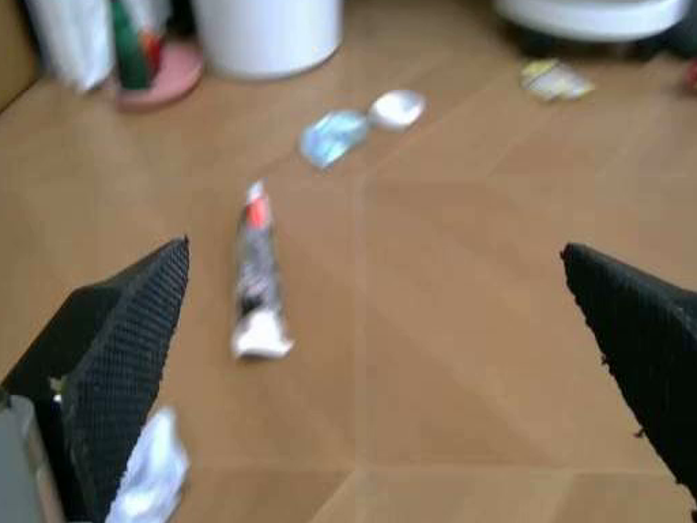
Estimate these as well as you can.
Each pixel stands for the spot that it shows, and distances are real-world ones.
How far is the spot at pixel (538, 358) from the spot at pixel (100, 25)? Tell me briefly.
=> That's roughly 100.3 centimeters.
Find the distance between the spot at pixel (538, 358) and the camera. Tell me briefly.
=> The depth is 51.8 centimeters.
What's the depth of the spot at pixel (503, 417) in this frame? Tell me briefly.
=> Approximately 47.4 centimeters.
What's the distance from my viewpoint to the spot at pixel (377, 402)? Tell me briefly.
=> Depth: 48.6 centimeters.
Say how far the spot at pixel (377, 402) is from the spot at pixel (196, 120). Tell me briefly.
=> I get 61.4 centimeters.
What depth does the camera see the spot at pixel (233, 407) at? Tell me briefly.
=> About 48.2 centimeters from the camera.
